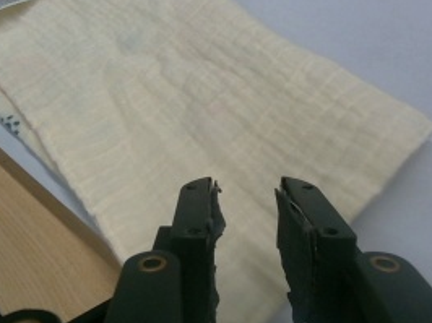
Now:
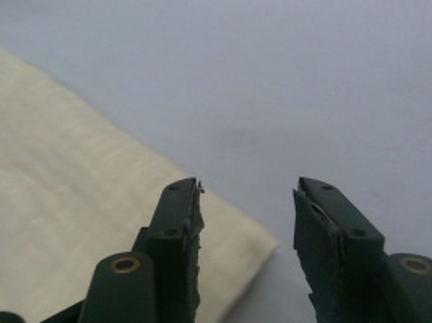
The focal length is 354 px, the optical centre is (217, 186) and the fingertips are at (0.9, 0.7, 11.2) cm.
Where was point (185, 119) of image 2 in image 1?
[343, 29]
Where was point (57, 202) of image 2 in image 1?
[241, 81]
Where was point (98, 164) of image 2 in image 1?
[274, 55]
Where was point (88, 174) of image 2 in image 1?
[269, 60]
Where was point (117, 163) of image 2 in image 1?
[291, 55]
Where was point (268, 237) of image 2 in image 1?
[427, 120]
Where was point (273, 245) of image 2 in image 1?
[430, 130]
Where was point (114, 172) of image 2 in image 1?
[291, 61]
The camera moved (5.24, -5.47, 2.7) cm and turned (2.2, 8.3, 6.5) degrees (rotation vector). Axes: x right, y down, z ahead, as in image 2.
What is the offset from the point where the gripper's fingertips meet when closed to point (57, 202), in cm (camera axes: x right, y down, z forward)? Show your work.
In image 1: (241, 81)
Lens distortion: small
With the camera's turn undone = (241, 81) rotated by (-2.2, -8.3, -6.5) degrees = (179, 96)
Shift in x = 179 − 57 = 122 px
Pixels from centre = 179 − 217 = -38 px
Depth = (focal length × move right − pixels from centre × move ahead) / shift = (354 × 5.24 − (-38) × 2.7) / 122 = (1854.96 − (-102.6)) / 122 = 1957.56 / 122 = 16.0 cm
Right of the camera = (x − centre x) × depth / focal length = (57 − 217) × 16.0 / 354 = -7.2 cm
Down from the camera = (y − centre y) × depth / focal length = (202 − 186) × 16.0 / 354 = 0.7 cm
From the fingertips = (right, down, depth) − fingertips = (-7.2, 0.7, 16.0) − (0.9, 0.7, 11.2) = (-8.1, 0.0, 4.8) cm
Is that point where the fingertips would close? no
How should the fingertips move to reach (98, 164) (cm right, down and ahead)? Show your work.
In image 1: (274, 55)
Lens distortion: small
With the camera's turn undone = (274, 55) rotated by (-2.2, -8.3, -6.5) degrees = (208, 69)
Shift in x = 208 − 98 = 110 px
Pixels from centre = 208 − 217 = -9 px
Depth = (focal length × move right − pixels from centre × move ahead) / shift = (354 × 5.24 − (-9) × 2.7) / 110 = (1854.96 − (-24.3)) / 110 = 1879.26 / 110 = 17.1 cm
Right of the camera = (x − centre x) × depth / focal length = (98 − 217) × 17.1 / 354 = -5.7 cm
Down from the camera = (y − centre y) × depth / focal length = (164 − 186) × 17.1 / 354 = -1.1 cm
From the fingertips = (right, down, depth) − fingertips = (-5.7, -1.1, 17.1) − (0.9, 0.7, 11.2) = (-6.6, -1.8, 5.9) cm
Is that point where the fingertips would close? no
